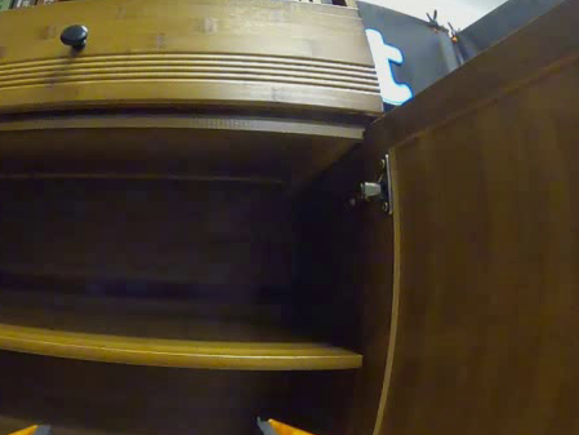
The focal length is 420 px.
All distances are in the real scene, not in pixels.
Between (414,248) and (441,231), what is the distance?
35mm

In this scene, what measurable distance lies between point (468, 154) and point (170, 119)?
25.1 centimetres

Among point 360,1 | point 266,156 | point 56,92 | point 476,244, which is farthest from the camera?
point 360,1

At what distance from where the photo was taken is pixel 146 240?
61.7 centimetres

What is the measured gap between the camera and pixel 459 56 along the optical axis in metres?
1.263

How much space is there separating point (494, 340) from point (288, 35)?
13.61 inches

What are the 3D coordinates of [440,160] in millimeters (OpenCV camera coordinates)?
(114, -47, 291)

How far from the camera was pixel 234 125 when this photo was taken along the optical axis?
36.5 cm

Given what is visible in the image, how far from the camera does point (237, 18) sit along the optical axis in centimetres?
37.8

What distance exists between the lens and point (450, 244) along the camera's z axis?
0.912ft

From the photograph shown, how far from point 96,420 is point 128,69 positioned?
612 mm

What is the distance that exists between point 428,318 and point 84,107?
35.2cm

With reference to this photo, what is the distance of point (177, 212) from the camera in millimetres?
640

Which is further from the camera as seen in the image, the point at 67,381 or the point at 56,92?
the point at 67,381

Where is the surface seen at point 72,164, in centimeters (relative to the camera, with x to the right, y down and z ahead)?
(-27.9, -8.4, 48.4)

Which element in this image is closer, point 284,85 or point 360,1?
point 284,85

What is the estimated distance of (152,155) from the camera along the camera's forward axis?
1.496ft

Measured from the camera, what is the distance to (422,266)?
12.10 inches

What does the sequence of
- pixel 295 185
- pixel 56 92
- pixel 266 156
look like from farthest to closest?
pixel 295 185
pixel 266 156
pixel 56 92

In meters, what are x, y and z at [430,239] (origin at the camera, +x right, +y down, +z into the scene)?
(0.108, 0.017, 0.301)

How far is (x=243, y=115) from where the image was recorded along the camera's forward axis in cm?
36.5

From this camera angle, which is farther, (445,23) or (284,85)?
(445,23)

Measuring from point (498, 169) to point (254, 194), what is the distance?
48.5 centimetres
